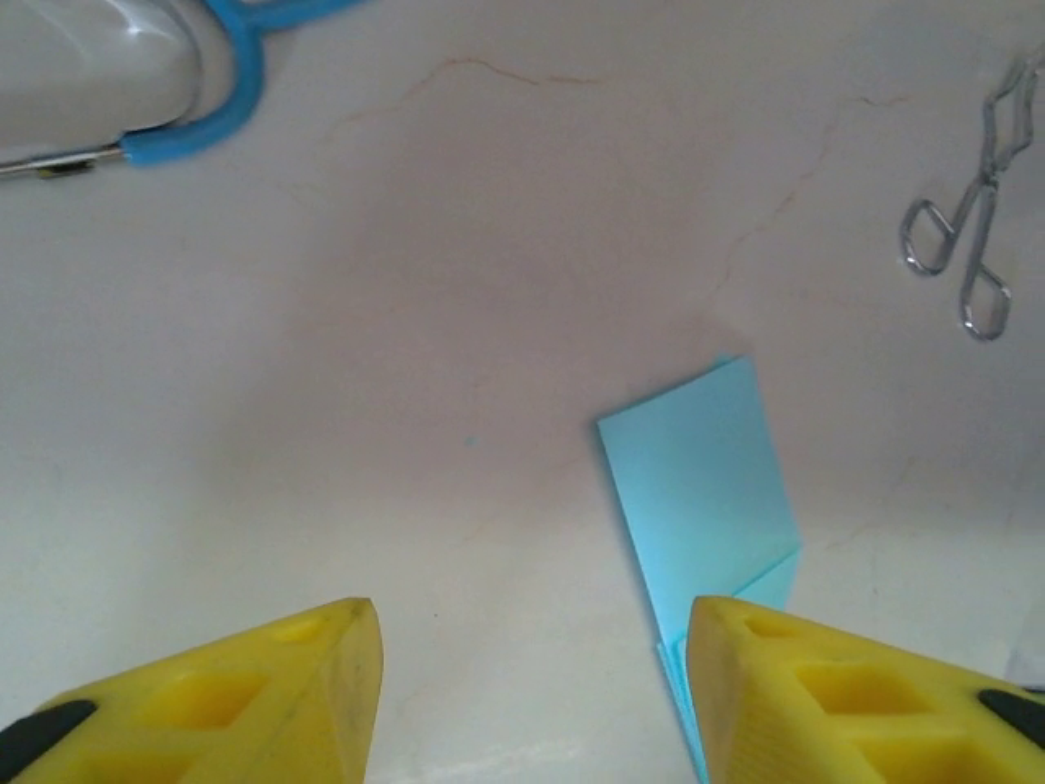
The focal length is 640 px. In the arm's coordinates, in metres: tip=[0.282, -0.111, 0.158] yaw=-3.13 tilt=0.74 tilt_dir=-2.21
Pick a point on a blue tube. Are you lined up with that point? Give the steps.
Blue tube: at (229, 102)
Where the gripper would land if lowered vertically: (335, 539)
Offset right in the image ≈ -0.039 m
Offset up in the image ≈ 0.144 m
Image right, in the arm's axes = (cos(yaw), sin(yaw)) = (cos(-3.13), sin(-3.13)) = (-1.000, -0.012)
Image up, in the arm's axes = (-sin(yaw), cos(yaw)) = (0.012, -1.000)
Move = offset right × image right + offset up × image up = -0.039 × (-1.000, -0.012) + 0.144 × (0.012, -1.000) = (0.041, -0.144) m
Target = tip + move = (0.282, -0.111) + (0.041, -0.144) = (0.323, -0.255) m
Length of the move = √(0.041² + (-0.144)²) = 0.150 m
Lined up (within 0.02 m)? 0.150 ≥ 0.02, so no
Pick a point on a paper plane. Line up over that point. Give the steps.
Paper plane: at (699, 471)
Where the gripper would land if lowered vertically: (335, 539)
Offset right in the image ≈ 0.161 m
Offset up in the image ≈ 0.020 m
Image right, in the arm's axes = (cos(yaw), sin(yaw)) = (cos(-3.13), sin(-3.13)) = (-1.000, -0.012)
Image up, in the arm's axes = (-sin(yaw), cos(yaw)) = (0.012, -1.000)
Move = offset right × image right + offset up × image up = 0.161 × (-1.000, -0.012) + 0.020 × (0.012, -1.000) = (-0.161, -0.022) m
Target = tip + move = (0.282, -0.111) + (-0.161, -0.022) = (0.121, -0.133) m
Length of the move = √((-0.161)² + (-0.022)²) = 0.162 m
Lined up before the move (within 0.02 m)? 0.162 ≥ 0.02, so no
